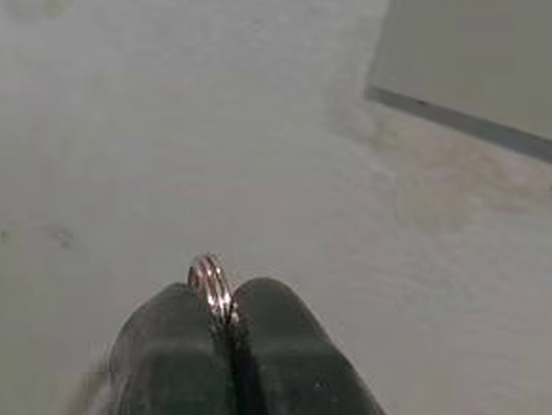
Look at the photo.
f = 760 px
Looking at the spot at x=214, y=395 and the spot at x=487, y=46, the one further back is the spot at x=487, y=46.
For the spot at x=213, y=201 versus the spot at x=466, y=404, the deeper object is the spot at x=213, y=201.
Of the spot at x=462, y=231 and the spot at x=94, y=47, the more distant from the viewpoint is the spot at x=94, y=47.
